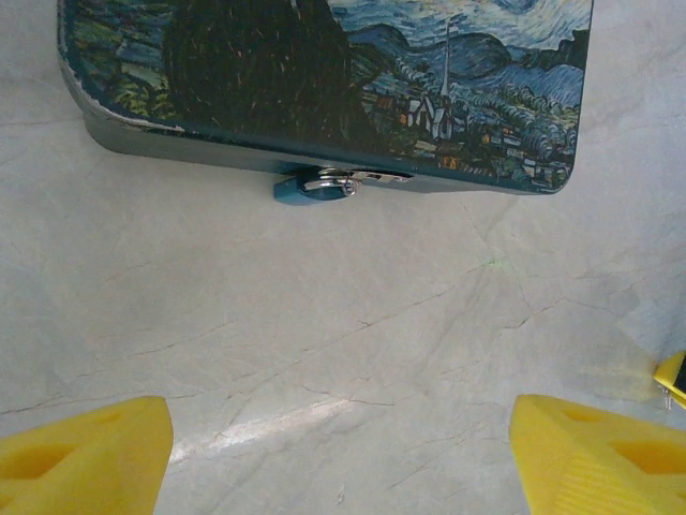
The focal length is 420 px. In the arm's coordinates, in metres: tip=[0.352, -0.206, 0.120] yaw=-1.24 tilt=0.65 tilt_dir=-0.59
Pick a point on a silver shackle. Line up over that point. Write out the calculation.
Silver shackle: pixel (313, 188)
Where the gripper would land: (215, 326)
Offset right in the picture ~ 0.030 m
Offset up in the picture ~ 0.056 m
Picture right, in the arm's axes = (cos(yaw), sin(yaw)) = (cos(-1.24), sin(-1.24)) = (0.325, -0.946)
Picture up, in the arm's axes = (-sin(yaw), cos(yaw)) = (0.946, 0.325)
Move = offset right * picture right + offset up * picture up = 0.030 * (0.325, -0.946) + 0.056 * (0.946, 0.325) = (0.063, -0.010) m
New position = tip + move = (0.352, -0.206) + (0.063, -0.010) = (0.415, -0.216) m
Distance to move = sqrt(0.063**2 + (-0.010)**2) = 0.064 m
Already lined up (within 0.02 m)? 0.064 >= 0.02, so no
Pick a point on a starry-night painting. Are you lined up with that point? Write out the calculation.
Starry-night painting: pixel (323, 75)
Where the gripper would land: (215, 326)
Offset right in the picture ~ 0.009 m
Offset up in the picture ~ 0.082 m
Picture right, in the arm's axes = (cos(yaw), sin(yaw)) = (cos(-1.24), sin(-1.24)) = (0.325, -0.946)
Picture up, in the arm's axes = (-sin(yaw), cos(yaw)) = (0.946, 0.325)
Move = offset right * picture right + offset up * picture up = 0.009 * (0.325, -0.946) + 0.082 * (0.946, 0.325) = (0.080, 0.018) m
New position = tip + move = (0.352, -0.206) + (0.080, 0.018) = (0.432, -0.188) m
Distance to move = sqrt(0.080**2 + 0.018**2) = 0.082 m
Lined up (within 0.02 m)? 0.082 >= 0.02, so no
